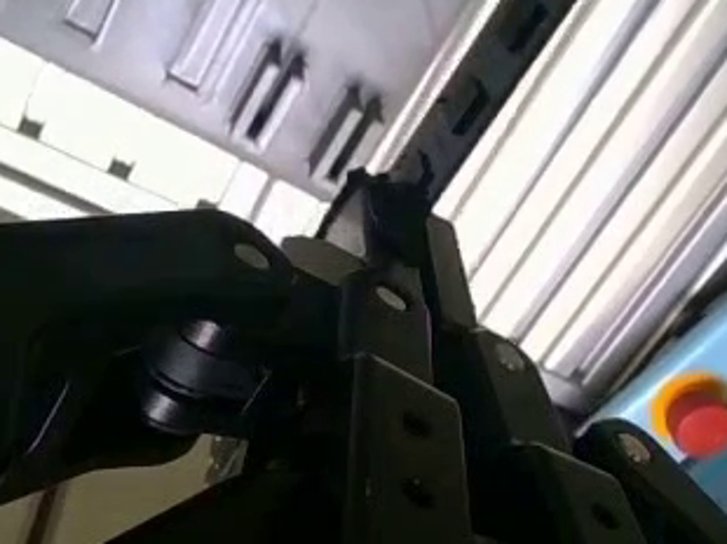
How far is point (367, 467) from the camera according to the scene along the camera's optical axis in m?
0.08

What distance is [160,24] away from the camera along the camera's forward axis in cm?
35.5

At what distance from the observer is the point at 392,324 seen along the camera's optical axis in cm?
11.5

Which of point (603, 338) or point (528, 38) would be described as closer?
point (528, 38)

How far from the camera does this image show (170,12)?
35.3cm

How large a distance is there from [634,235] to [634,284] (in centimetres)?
2.6

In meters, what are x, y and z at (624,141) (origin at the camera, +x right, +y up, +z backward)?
(0.113, 0.056, -0.400)

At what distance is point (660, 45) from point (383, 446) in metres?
0.34

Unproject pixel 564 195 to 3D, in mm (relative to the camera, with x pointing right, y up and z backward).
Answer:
(89, 34, -411)

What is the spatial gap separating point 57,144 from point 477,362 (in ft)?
1.01

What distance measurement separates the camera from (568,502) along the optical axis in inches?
3.53

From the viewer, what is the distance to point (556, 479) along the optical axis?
0.307 ft

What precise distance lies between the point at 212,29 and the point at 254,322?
0.27 meters

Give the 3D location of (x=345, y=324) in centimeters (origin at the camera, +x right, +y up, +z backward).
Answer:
(-0.2, -0.6, -11.0)

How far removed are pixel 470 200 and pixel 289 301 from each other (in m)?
0.31

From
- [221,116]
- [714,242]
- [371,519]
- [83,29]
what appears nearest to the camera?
[371,519]

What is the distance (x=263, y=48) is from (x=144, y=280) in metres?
0.28

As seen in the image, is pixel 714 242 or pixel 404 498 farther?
pixel 714 242

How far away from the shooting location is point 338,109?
0.37m

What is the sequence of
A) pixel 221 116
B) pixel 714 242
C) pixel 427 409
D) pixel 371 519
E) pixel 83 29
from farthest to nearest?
pixel 714 242 → pixel 221 116 → pixel 83 29 → pixel 427 409 → pixel 371 519

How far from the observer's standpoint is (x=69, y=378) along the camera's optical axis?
0.302ft

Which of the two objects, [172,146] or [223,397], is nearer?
[223,397]

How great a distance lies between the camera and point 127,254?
9.9 centimetres
